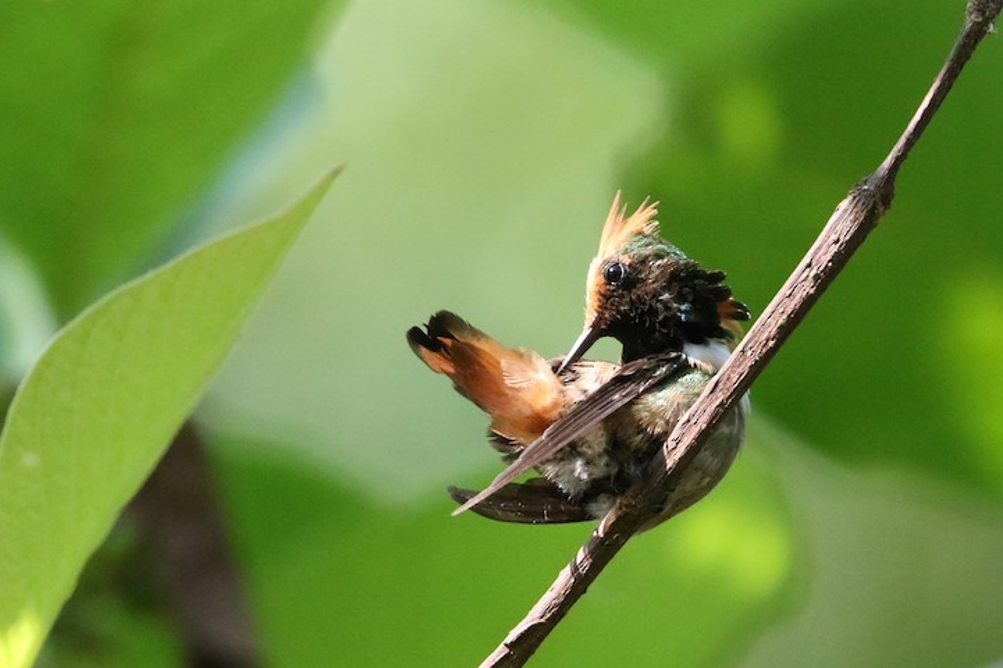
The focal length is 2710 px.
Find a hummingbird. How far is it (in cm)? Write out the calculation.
Pixel: (600, 397)
Endpoints: (456, 511), (724, 274)
Size in the image = sqrt((724 - 456)^2 + (511 - 274)^2) = 358 px
Actual size ≈ 4.4 cm
Distance from the camera = focal length * actual size / size in the image = 2710 * 4.4 / 358 = 33.3 cm
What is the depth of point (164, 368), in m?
0.36
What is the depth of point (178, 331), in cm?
35.5
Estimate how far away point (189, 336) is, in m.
0.36
